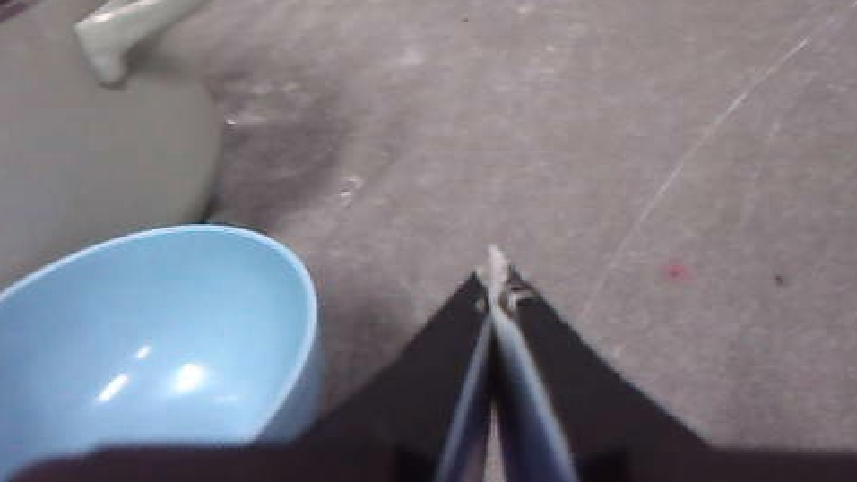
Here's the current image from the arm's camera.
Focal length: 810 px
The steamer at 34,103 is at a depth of 26.7 centimetres.
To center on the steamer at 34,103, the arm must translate left.
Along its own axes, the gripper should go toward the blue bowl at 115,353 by 13.0 centimetres to the left and 9.8 centimetres down.
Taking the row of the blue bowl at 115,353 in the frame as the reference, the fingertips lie above it.
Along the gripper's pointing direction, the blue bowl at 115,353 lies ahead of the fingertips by 11.6 centimetres.
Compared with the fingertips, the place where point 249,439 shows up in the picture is lower.
